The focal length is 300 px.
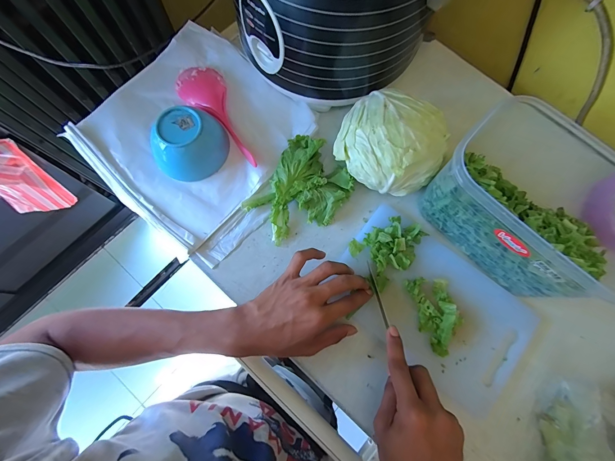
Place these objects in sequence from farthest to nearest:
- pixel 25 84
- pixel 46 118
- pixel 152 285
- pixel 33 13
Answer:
pixel 152 285 > pixel 46 118 > pixel 25 84 > pixel 33 13

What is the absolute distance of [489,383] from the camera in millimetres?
352

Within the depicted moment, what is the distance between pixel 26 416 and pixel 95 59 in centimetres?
51.3

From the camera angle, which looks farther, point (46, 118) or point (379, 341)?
point (46, 118)

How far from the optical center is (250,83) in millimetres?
438

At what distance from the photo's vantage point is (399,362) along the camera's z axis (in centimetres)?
30.6

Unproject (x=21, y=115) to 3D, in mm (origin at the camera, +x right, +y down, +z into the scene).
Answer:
(-484, -196, 503)

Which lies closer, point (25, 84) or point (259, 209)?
point (259, 209)

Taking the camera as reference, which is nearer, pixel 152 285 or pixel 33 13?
pixel 33 13

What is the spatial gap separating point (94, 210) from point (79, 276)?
353mm

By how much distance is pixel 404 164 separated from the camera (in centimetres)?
34.5

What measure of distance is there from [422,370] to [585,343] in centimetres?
22.9

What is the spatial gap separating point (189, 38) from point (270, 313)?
1.332ft

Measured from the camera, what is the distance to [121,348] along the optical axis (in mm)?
315

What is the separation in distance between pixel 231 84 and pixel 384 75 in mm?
218

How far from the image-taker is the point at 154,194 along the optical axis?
15.59 inches

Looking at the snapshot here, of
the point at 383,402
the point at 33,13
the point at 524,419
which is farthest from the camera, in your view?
the point at 33,13

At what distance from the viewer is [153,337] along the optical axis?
1.040 ft

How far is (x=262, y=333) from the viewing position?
0.310 m

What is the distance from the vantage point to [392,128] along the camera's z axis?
34.4cm

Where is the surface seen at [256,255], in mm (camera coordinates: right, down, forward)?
(-66, 33, 386)

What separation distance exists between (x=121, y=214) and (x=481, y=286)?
4.511 ft

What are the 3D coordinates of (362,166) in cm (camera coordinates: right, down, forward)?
(6.7, -7.8, 36.2)
